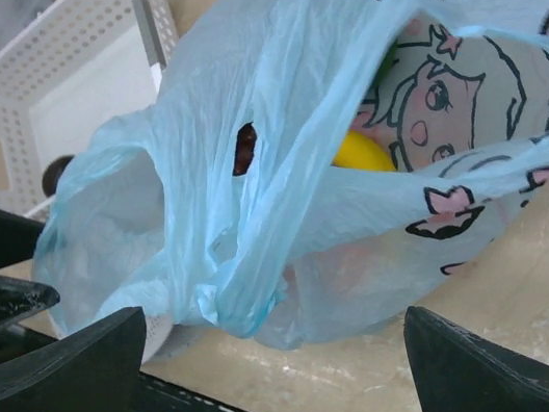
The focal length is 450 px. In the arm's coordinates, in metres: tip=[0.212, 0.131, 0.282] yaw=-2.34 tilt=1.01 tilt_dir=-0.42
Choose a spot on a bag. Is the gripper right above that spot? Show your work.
Bag: pixel (277, 203)
Spot straight below the gripper: (423, 302)
Offset right in the image ≈ -0.009 m
Offset up in the image ≈ 0.044 m
Image right, in the arm's axes = (cos(yaw), sin(yaw)) = (cos(-2.34), sin(-2.34)) = (-0.696, -0.718)
Image up, in the arm's axes = (-sin(yaw), cos(yaw)) = (0.718, -0.696)
Move = offset right × image right + offset up × image up = -0.009 × (-0.696, -0.718) + 0.044 × (0.718, -0.696) = (0.038, -0.024) m
Goal = tip + move = (0.212, 0.131) + (0.038, -0.024) = (0.250, 0.107) m
Length of the move = √(0.038² + (-0.024)²) = 0.045 m
Lined up (within 0.02 m)? 0.045 ≥ 0.02, so no
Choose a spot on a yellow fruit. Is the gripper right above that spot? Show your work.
Yellow fruit: pixel (362, 153)
Spot straight below the gripper: (423, 302)
Offset right in the image ≈ -0.037 m
Offset up in the image ≈ 0.123 m
Image right, in the arm's axes = (cos(yaw), sin(yaw)) = (cos(-2.34), sin(-2.34)) = (-0.696, -0.718)
Image up, in the arm's axes = (-sin(yaw), cos(yaw)) = (0.718, -0.696)
Move = offset right × image right + offset up × image up = -0.037 × (-0.696, -0.718) + 0.123 × (0.718, -0.696) = (0.114, -0.059) m
Goal = tip + move = (0.212, 0.131) + (0.114, -0.059) = (0.326, 0.072) m
Length of the move = √(0.114² + (-0.059)²) = 0.128 m
Lined up (within 0.02 m)? 0.128 ≥ 0.02, so no
